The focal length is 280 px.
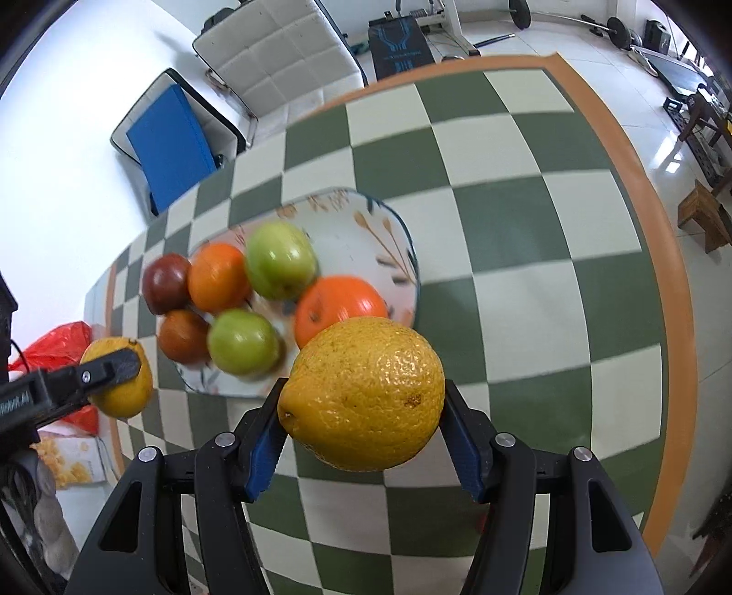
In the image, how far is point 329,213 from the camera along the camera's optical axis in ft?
0.714

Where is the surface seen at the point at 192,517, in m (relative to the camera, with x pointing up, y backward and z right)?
(-0.296, -0.265, -0.245)

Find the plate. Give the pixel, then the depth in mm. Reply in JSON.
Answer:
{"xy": [366, 229], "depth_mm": 206}

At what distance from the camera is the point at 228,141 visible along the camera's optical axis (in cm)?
81.8

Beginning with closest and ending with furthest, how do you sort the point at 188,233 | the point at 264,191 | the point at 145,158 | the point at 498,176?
the point at 498,176 → the point at 264,191 → the point at 188,233 → the point at 145,158

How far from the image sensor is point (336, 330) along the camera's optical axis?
102mm

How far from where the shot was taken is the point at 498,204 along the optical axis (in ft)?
0.612

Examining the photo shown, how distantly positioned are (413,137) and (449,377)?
208 mm

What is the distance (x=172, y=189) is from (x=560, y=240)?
104.3 cm

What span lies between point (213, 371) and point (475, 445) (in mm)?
255

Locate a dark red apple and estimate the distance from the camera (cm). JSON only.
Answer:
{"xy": [165, 284], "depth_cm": 21.7}

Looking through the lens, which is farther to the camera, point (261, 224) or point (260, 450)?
point (261, 224)

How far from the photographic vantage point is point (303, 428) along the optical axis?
85 mm

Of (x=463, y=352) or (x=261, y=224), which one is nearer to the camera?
(x=463, y=352)

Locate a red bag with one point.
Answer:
[64,339]

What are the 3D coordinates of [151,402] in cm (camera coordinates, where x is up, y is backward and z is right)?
(-13.6, -31.6, -31.6)

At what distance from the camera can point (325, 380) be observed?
88mm

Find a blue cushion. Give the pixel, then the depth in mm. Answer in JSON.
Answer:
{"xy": [169, 147], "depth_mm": 647}

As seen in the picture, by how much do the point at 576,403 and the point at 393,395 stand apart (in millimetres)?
157

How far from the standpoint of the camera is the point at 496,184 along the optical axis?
189mm

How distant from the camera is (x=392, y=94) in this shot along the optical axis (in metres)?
0.236

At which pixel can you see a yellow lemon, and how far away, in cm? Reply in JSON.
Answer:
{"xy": [363, 394], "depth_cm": 8.4}
